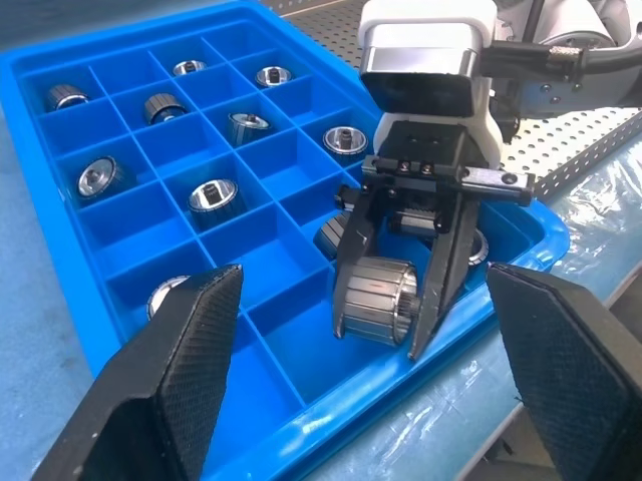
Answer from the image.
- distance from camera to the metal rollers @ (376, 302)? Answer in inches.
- I'd say 6.2 inches.
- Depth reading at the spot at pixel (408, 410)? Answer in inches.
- It's about 7.9 inches away.
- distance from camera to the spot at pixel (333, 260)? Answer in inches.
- Its depth is about 9.1 inches.
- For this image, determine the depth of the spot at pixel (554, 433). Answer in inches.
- About 2.9 inches.
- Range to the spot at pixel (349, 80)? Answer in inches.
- About 11.7 inches from the camera.
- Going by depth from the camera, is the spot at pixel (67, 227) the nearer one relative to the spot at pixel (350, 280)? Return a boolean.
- False
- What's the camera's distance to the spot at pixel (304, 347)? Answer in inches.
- 8.3 inches.
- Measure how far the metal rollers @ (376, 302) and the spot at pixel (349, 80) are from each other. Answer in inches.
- Somewhere around 8.0 inches.
